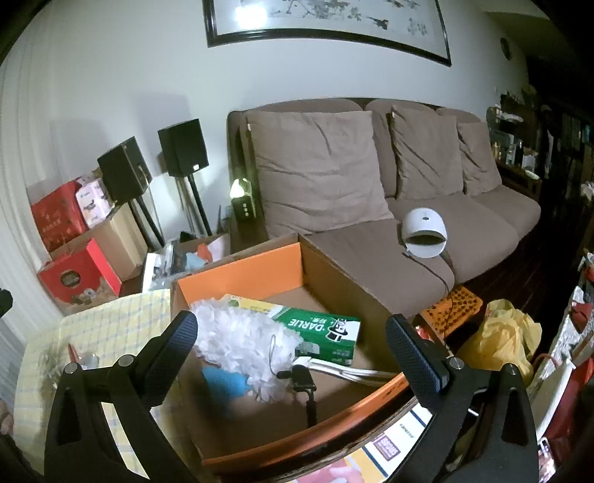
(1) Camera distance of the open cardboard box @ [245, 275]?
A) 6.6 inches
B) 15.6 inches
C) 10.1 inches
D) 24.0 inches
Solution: B
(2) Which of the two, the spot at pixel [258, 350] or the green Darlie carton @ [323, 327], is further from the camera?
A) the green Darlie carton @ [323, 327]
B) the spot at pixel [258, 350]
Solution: A
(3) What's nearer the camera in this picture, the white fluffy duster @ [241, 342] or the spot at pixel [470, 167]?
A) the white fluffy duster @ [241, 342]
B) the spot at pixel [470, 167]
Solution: A
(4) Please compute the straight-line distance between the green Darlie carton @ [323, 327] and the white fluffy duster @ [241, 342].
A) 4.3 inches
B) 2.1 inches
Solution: A
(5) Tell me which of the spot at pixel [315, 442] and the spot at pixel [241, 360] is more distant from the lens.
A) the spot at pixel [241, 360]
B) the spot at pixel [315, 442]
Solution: A
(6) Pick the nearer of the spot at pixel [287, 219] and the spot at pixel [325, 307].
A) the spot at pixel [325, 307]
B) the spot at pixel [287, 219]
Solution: A
